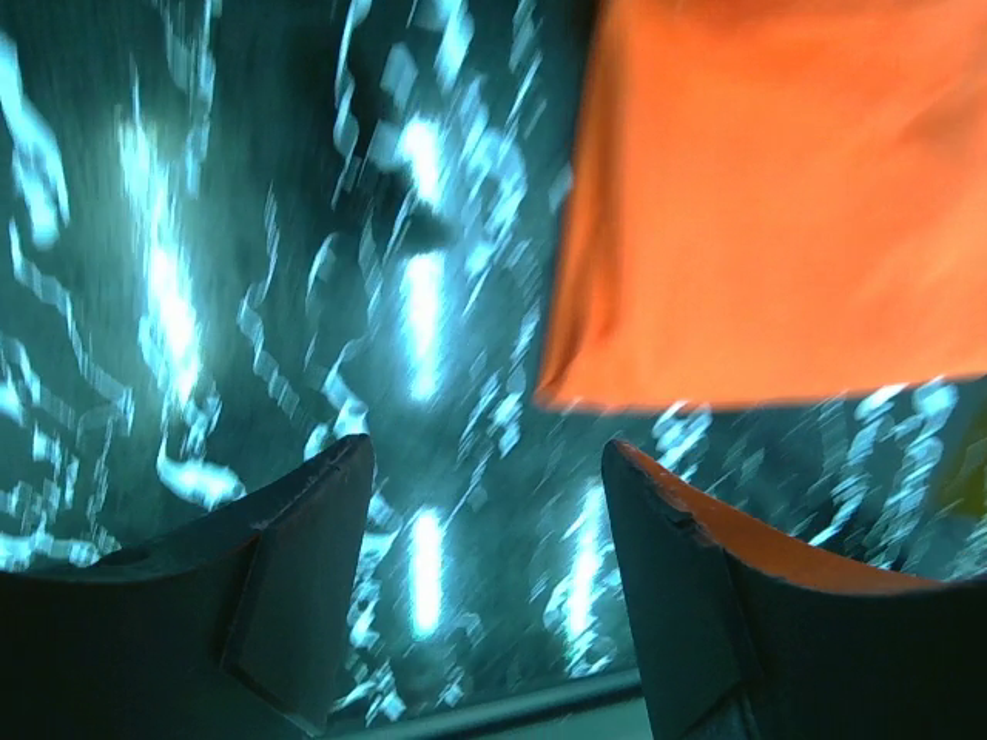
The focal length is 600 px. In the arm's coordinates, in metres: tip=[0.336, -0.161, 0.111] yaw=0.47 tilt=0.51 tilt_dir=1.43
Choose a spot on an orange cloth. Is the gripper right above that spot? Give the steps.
Orange cloth: at (776, 238)
Spot straight below the gripper: (414, 320)
Offset right in the image ~ 0.139 m
Offset up in the image ~ 0.030 m
Image right, in the arm's axes = (cos(yaw), sin(yaw)) = (cos(0.47), sin(0.47)) = (0.892, 0.453)
Image up, in the arm's axes = (-sin(yaw), cos(yaw)) = (-0.453, 0.892)
Move = offset right * image right + offset up * image up = 0.139 * (0.892, 0.453) + 0.030 * (-0.453, 0.892) = (0.110, 0.090) m
Target = tip + move = (0.336, -0.161) + (0.110, 0.090) = (0.446, -0.071) m
Length of the move = sqrt(0.110**2 + 0.090**2) = 0.142 m
Lined up (within 0.02 m)? 0.142 >= 0.02, so no
